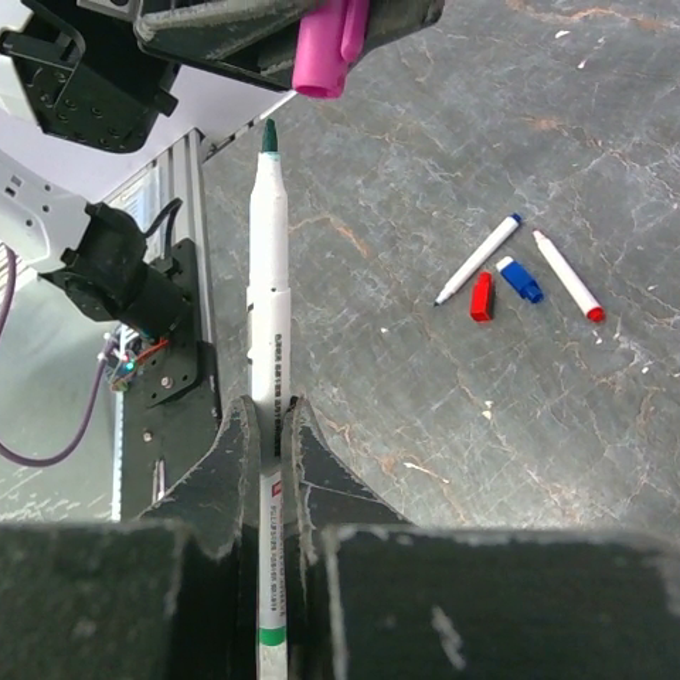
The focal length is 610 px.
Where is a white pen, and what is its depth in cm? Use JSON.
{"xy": [499, 234], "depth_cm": 43.3}
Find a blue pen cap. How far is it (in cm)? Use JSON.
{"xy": [520, 279], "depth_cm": 40.2}
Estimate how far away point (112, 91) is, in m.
0.279
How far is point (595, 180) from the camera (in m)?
0.415
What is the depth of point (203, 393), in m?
0.552
